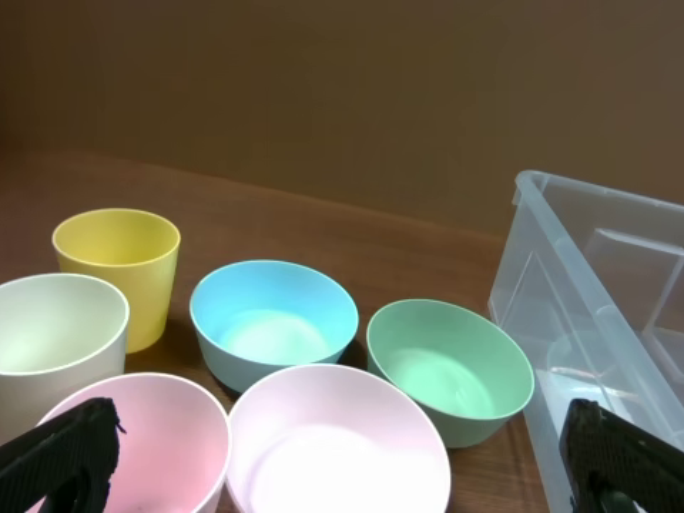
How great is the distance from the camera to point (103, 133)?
60.7 centimetres

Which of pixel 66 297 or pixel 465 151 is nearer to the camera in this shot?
pixel 66 297

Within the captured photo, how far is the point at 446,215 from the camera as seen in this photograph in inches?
24.59

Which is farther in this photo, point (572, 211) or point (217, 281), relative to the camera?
point (572, 211)

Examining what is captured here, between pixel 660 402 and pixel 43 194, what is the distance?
22.27 inches

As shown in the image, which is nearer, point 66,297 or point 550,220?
point 66,297

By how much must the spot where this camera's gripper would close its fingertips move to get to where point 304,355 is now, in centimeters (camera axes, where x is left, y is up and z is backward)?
(2.8, -4.2, -25.9)

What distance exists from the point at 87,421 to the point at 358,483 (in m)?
0.214

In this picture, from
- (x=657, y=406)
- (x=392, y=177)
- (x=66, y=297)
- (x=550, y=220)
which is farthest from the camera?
(x=392, y=177)

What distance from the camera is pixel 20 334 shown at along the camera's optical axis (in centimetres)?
25.0

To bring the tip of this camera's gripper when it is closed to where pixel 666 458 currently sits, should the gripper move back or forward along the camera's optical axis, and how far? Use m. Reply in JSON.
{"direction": "back", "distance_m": 0.027}

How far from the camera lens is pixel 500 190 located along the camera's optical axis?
60.2cm

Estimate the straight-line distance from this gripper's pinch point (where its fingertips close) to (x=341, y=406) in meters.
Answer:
0.205

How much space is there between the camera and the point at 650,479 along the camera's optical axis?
0.225 ft

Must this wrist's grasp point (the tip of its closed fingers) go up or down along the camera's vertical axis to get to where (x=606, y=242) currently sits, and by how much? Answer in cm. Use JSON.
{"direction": "up", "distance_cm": 4.6}

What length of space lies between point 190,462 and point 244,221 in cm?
34.1

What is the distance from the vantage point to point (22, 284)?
24.4 centimetres

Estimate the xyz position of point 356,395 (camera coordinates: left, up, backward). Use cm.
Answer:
(-0.9, -8.6, -28.7)

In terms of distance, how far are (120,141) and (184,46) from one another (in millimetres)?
157

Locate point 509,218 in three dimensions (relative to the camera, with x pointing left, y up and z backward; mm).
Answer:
(-225, 51, -620)

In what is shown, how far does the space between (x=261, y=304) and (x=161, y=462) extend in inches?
6.85

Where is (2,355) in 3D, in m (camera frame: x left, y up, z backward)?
(0.178, -0.052, -0.240)

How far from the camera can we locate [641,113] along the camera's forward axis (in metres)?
0.542

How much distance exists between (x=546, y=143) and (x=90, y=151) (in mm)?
593

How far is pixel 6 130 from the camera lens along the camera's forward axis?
61.5cm

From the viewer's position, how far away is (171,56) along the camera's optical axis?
1.821 feet

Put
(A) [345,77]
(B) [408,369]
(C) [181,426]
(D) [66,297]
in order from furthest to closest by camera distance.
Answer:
(A) [345,77]
(B) [408,369]
(D) [66,297]
(C) [181,426]
